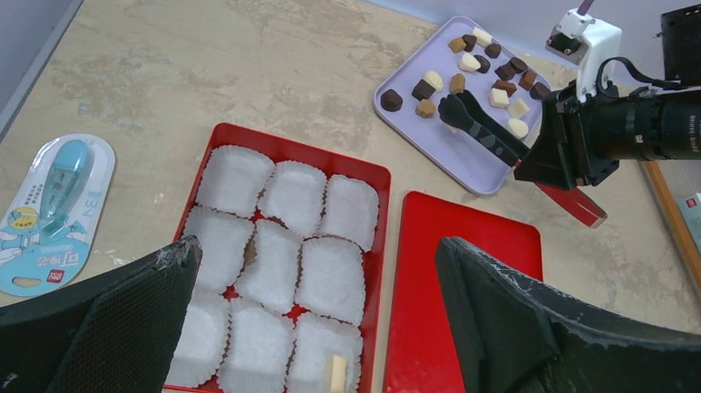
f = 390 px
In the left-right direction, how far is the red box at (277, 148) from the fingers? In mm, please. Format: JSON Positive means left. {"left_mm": 69}
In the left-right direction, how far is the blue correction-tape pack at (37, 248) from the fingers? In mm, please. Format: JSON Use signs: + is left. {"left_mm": 277}
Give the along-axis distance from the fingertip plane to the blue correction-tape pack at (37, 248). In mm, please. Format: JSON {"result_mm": 111}
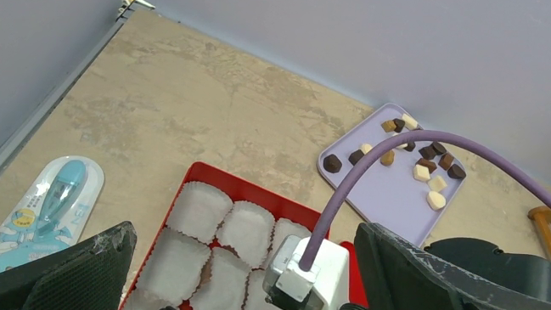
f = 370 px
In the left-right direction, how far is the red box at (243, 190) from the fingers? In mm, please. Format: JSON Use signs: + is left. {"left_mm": 31}
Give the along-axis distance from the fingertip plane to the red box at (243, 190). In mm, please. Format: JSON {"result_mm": 230}
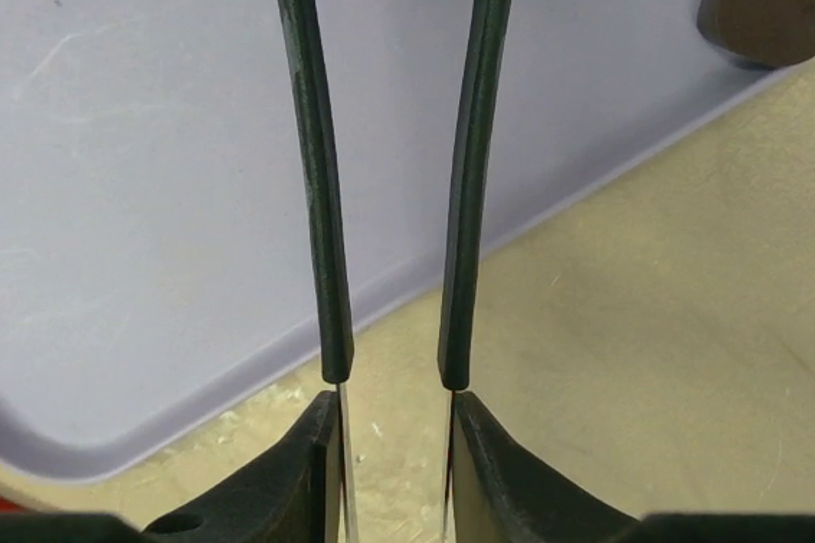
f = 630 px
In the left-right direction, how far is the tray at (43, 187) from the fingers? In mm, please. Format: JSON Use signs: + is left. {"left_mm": 107}
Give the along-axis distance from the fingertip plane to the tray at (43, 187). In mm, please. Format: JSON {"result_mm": 70}
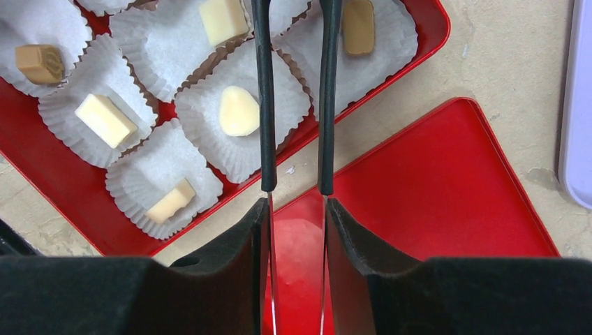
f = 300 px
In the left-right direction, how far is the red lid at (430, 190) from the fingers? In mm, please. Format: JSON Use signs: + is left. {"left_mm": -102}
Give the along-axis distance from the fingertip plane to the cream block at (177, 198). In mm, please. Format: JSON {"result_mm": 44}
